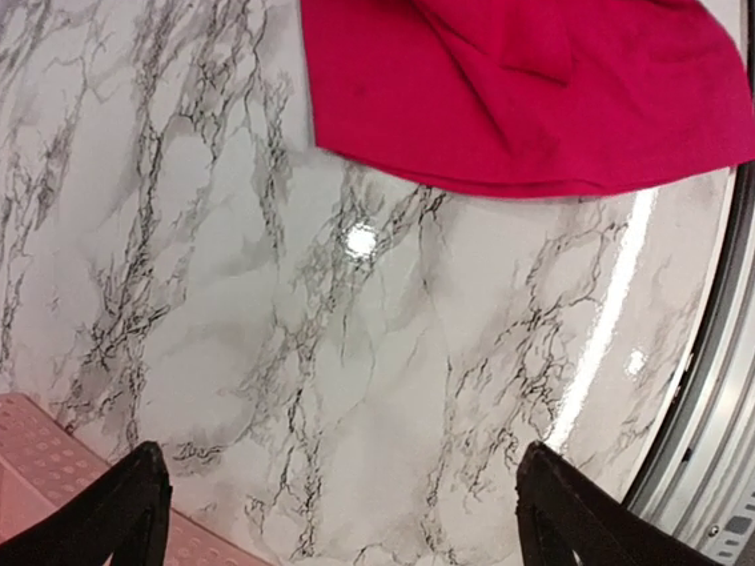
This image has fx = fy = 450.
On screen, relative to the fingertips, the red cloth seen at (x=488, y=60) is higher.
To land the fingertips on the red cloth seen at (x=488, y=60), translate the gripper 4 in to the right, 3 in up and 9 in forward.
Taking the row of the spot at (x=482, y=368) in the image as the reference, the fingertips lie below it.
